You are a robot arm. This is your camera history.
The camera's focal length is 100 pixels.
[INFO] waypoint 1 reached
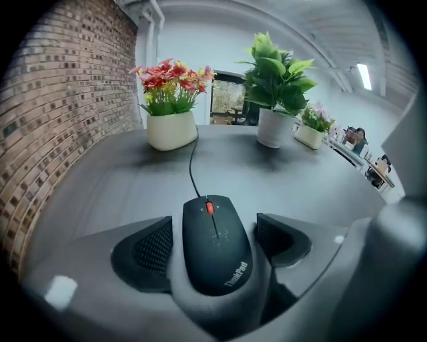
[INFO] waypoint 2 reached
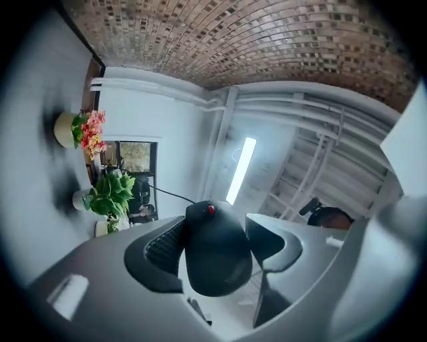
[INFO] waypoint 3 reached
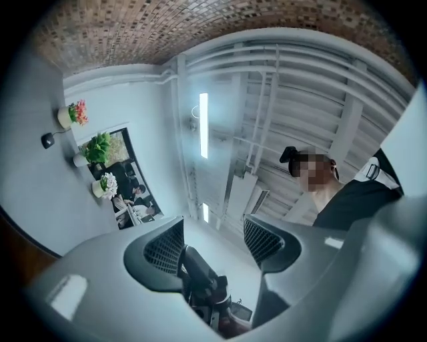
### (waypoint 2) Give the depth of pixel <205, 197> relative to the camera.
Roughly 2684 millimetres from the viewpoint.

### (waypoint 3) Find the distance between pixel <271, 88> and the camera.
I'd say 973 millimetres.

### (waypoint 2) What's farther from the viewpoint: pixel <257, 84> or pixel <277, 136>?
pixel <277, 136>

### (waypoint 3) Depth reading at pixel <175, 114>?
Its depth is about 1993 millimetres.

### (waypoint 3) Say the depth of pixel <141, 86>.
About 1459 millimetres from the camera.

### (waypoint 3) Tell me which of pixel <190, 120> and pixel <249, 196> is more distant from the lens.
Pixel <190, 120>, by depth.

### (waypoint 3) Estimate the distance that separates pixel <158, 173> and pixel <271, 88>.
Around 3279 millimetres.

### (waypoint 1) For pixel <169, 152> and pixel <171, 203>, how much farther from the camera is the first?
Depth difference is 106 millimetres.

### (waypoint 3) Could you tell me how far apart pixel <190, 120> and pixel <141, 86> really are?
Around 1418 millimetres.

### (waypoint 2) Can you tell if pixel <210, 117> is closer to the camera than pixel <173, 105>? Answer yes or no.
no

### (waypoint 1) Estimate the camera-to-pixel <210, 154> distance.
Its depth is about 234 millimetres.

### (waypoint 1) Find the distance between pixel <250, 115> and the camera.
Its depth is about 1576 millimetres.

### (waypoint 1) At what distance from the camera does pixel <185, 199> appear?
The depth is 136 millimetres.

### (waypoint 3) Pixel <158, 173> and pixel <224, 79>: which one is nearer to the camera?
It looks like pixel <224, 79> is nearer.

